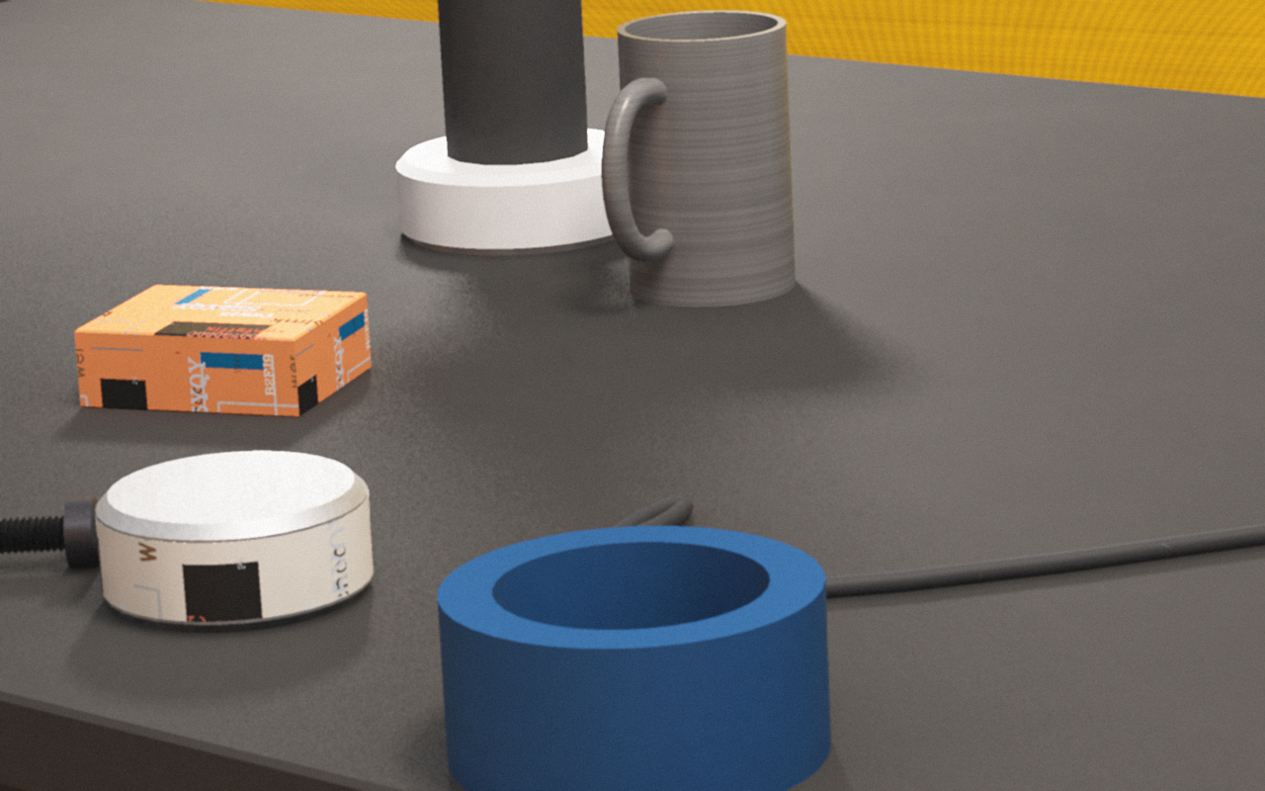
Estimate the distance between the camera and the box at 223,350.
a) 0.67 m
b) 2.08 m
c) 1.43 m
d) 0.98 m
=> c
How far is the box at 223,350 away from the can at 234,542?
a) 0.03 m
b) 0.12 m
c) 0.25 m
d) 0.06 m
=> c
What distance is the mug at 702,158 from the camera at?
a) 1.54 m
b) 2.84 m
=> a
What distance is the can at 234,542 from the camera at?
a) 1.18 m
b) 7.10 m
c) 2.15 m
d) 3.91 m
=> a
Give the depth of the surface at 1103,298 relative to the camera.
a) 0.35 m
b) 0.74 m
c) 1.54 m
=> c
What distance separates the surface at 29,653 from the camera?
a) 0.61 m
b) 1.18 m
=> b
Camera-to-surface at 720,536 range?
a) 1.67 m
b) 1.11 m
=> b
